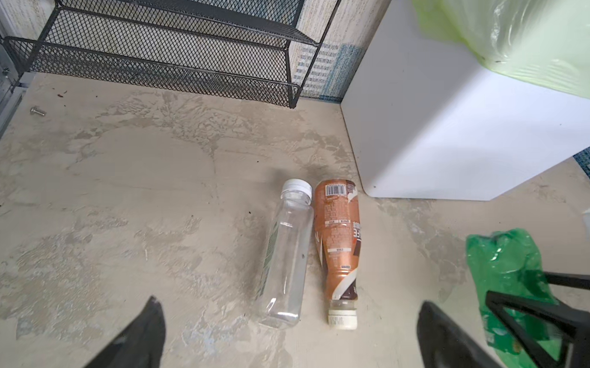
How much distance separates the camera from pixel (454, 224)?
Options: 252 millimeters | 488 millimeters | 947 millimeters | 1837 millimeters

488 millimeters

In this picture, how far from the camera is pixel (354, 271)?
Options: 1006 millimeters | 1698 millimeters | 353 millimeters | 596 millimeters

353 millimeters

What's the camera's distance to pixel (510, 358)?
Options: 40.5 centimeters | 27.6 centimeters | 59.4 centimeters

27.6 centimeters

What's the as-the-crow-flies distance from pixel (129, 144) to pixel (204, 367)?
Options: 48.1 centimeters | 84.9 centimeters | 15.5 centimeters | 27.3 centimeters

27.3 centimeters

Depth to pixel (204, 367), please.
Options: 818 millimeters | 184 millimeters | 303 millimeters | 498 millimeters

303 millimeters

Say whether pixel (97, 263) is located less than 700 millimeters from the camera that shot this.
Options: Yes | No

Yes

